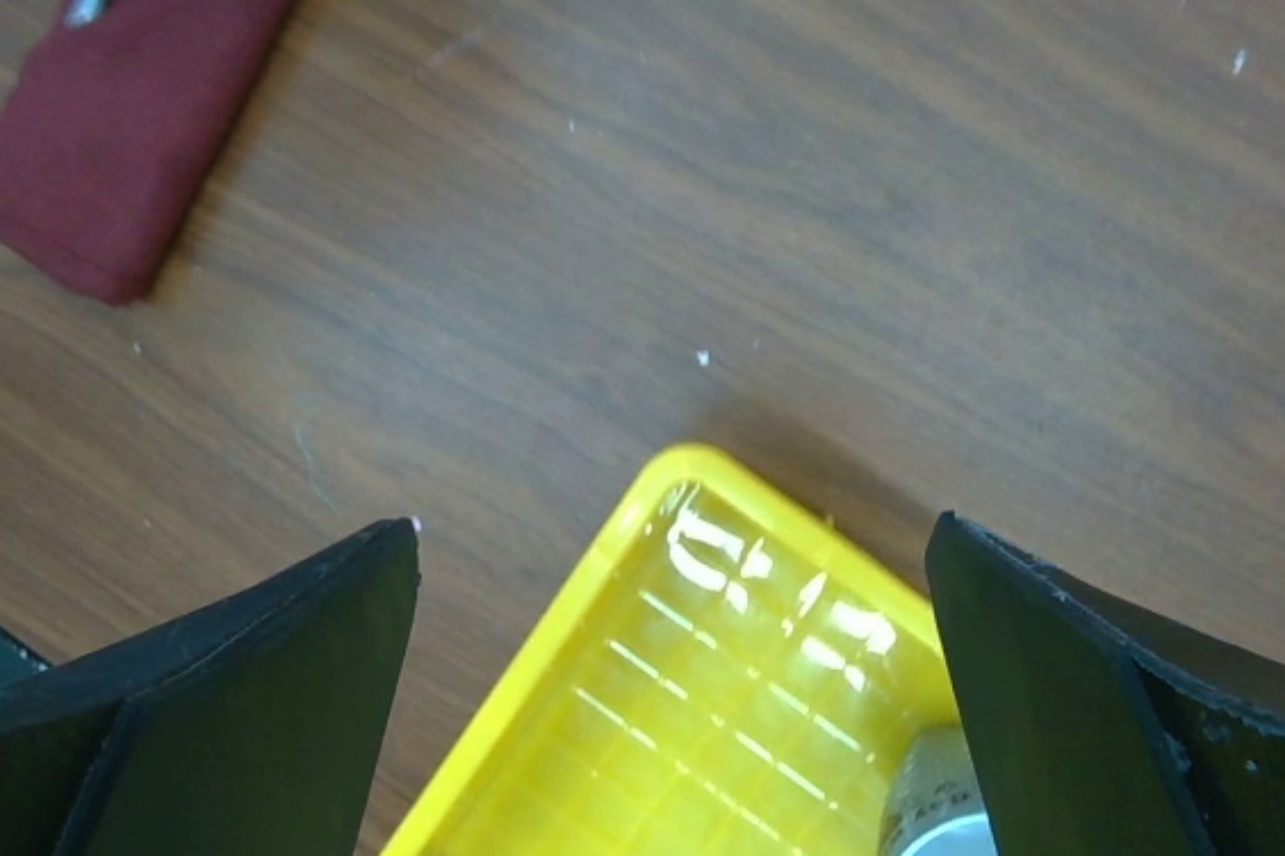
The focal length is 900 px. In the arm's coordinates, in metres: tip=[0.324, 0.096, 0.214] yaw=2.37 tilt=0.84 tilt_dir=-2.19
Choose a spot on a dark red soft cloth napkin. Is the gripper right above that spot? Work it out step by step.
Dark red soft cloth napkin: at (85, 174)
Going straight down, the gripper lands at: (763, 448)
Offset right in the image ≈ -0.274 m
Offset up in the image ≈ 0.111 m
Image right, in the arm's axes = (cos(yaw), sin(yaw)) = (cos(2.37), sin(2.37)) = (-0.717, 0.697)
Image up, in the arm's axes = (-sin(yaw), cos(yaw)) = (-0.697, -0.717)
Move = offset right × image right + offset up × image up = -0.274 × (-0.717, 0.697) + 0.111 × (-0.697, -0.717) = (0.119, -0.271) m
Goal = tip + move = (0.324, 0.096) + (0.119, -0.271) = (0.443, -0.175) m
Distance to move = √(0.119² + (-0.271)²) = 0.296 m
Lined up (within 0.02 m)? 0.296 ≥ 0.02, so no
